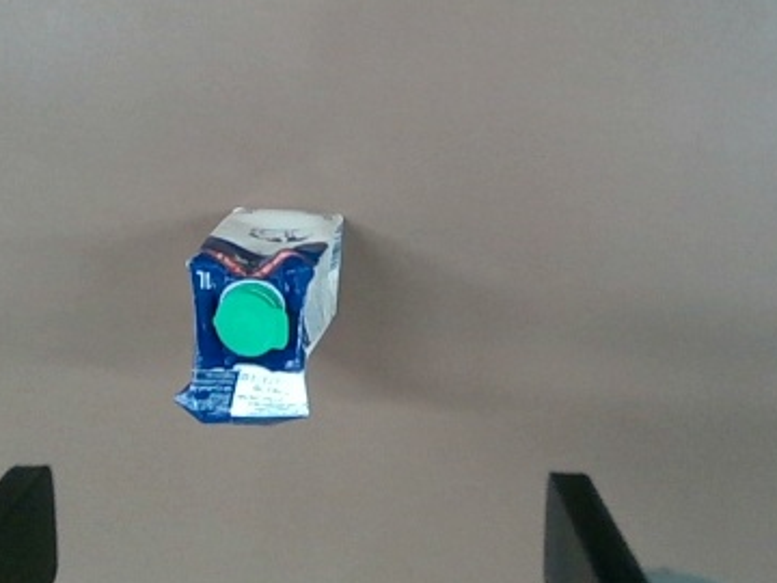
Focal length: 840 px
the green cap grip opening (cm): 3.7
